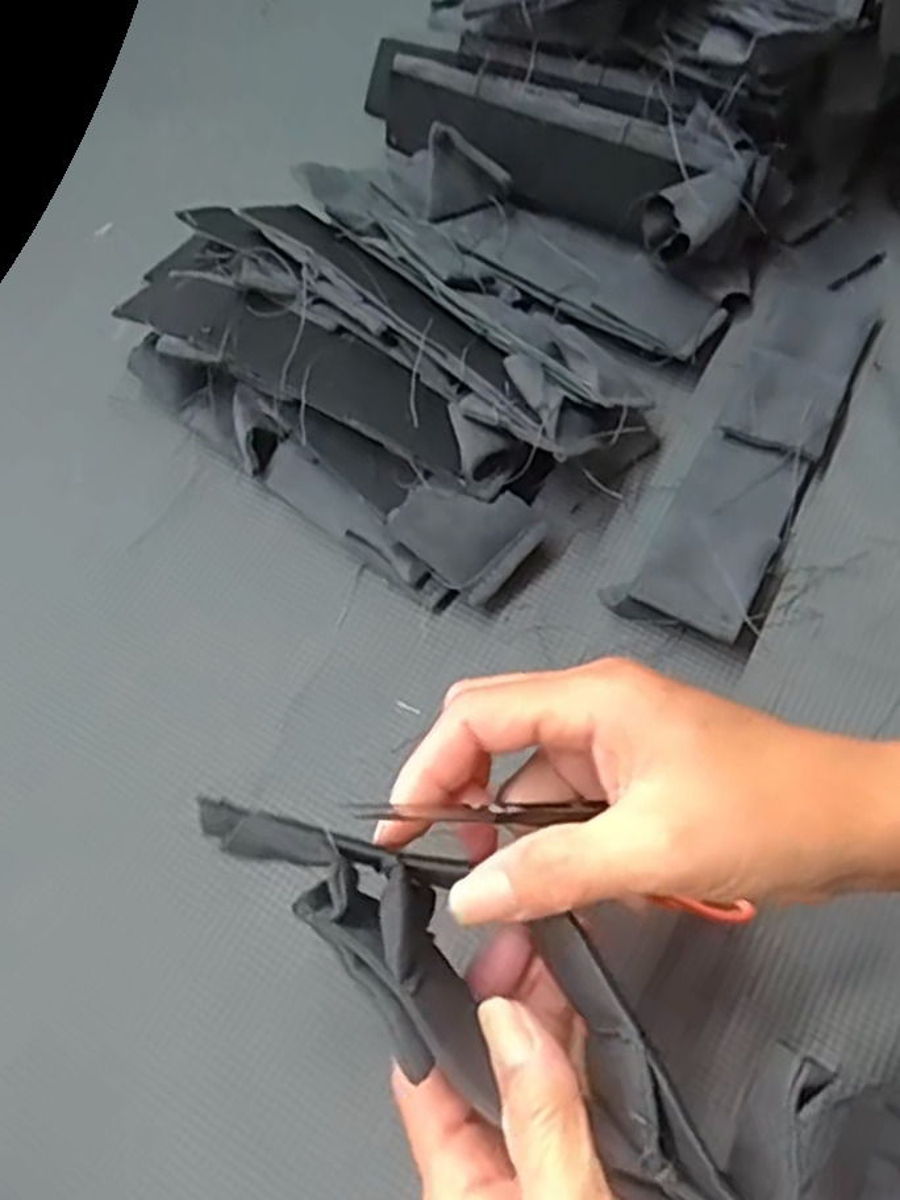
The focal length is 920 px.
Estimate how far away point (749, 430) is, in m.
0.41
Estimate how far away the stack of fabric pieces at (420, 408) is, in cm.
40.9
